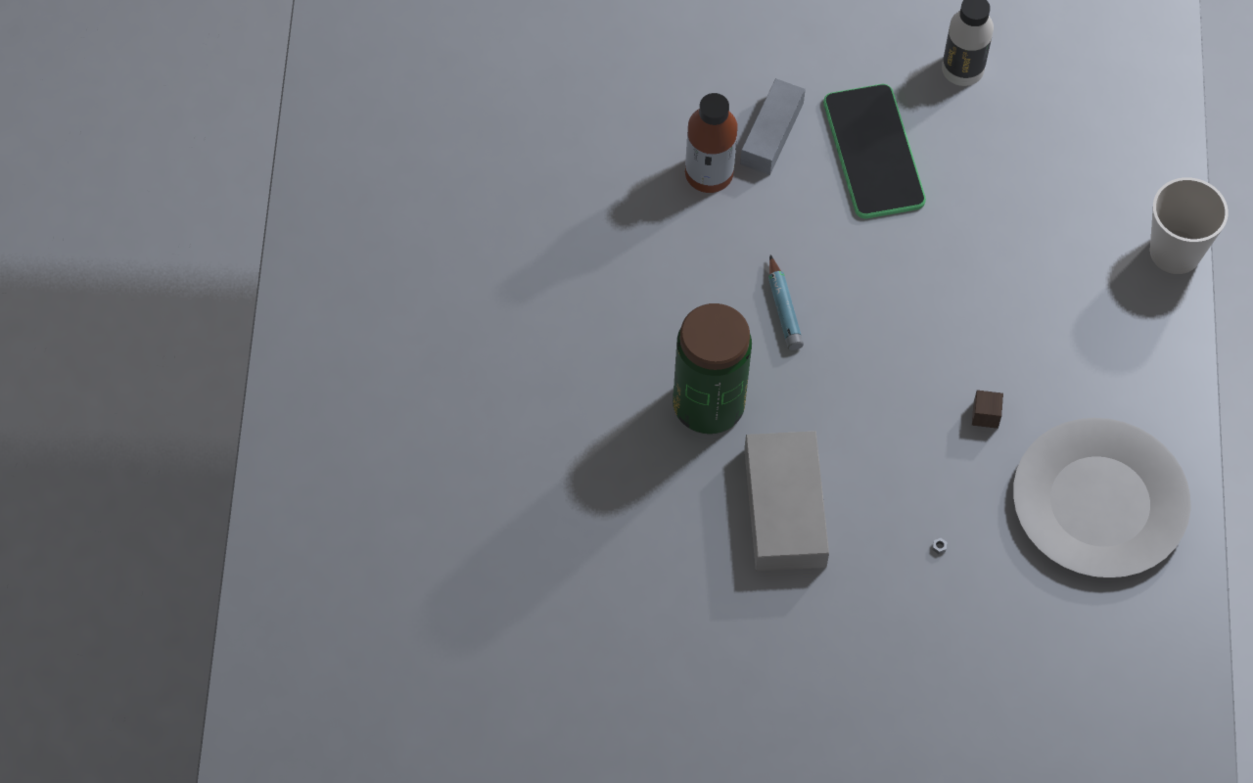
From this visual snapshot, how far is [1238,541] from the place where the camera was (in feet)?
12.583

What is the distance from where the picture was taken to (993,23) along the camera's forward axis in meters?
3.109

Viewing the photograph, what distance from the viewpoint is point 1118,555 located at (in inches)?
114.25

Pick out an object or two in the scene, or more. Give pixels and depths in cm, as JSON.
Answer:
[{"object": "plate", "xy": [1101, 497], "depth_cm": 293.7}, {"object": "cup", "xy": [1185, 223], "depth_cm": 307.0}]

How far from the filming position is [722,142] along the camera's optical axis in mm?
3019

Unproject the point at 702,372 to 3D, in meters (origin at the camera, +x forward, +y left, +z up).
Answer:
(2.853, -0.072, 0.018)

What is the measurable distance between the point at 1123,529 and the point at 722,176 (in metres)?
0.546

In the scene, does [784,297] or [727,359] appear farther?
[784,297]

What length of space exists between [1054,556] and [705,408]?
0.367 metres

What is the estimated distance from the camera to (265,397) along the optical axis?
2.977m

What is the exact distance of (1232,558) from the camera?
12.547ft

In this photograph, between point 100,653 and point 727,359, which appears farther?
point 100,653

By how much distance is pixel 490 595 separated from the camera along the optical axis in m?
2.882

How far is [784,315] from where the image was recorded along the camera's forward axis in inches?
118.65

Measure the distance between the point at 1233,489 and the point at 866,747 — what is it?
1.211 metres

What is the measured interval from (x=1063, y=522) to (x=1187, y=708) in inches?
8.63

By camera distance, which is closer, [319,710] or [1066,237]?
[319,710]

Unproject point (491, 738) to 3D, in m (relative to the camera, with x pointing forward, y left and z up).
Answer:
(2.813, 0.126, -0.326)
